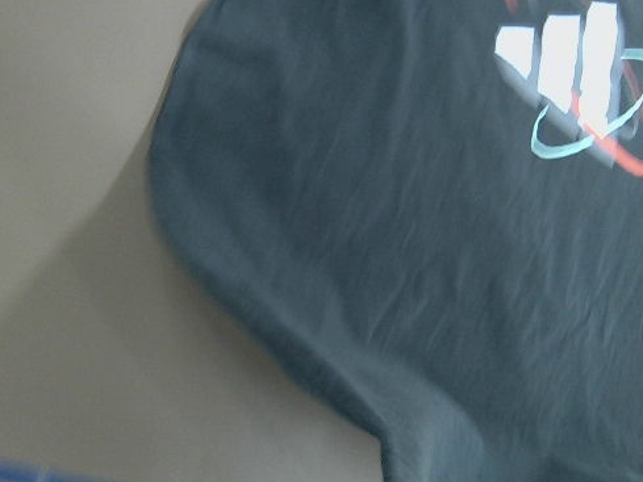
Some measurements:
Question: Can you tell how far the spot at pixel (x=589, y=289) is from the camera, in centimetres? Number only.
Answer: 51.7

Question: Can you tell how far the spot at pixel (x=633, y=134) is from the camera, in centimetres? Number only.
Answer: 52.3

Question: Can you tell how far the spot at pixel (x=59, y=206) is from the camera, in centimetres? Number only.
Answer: 31.3

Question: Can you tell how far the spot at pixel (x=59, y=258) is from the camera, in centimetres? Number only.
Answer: 31.8

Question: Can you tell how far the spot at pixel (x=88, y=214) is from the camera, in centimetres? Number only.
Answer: 32.0

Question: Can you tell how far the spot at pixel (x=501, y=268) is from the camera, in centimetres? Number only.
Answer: 46.0

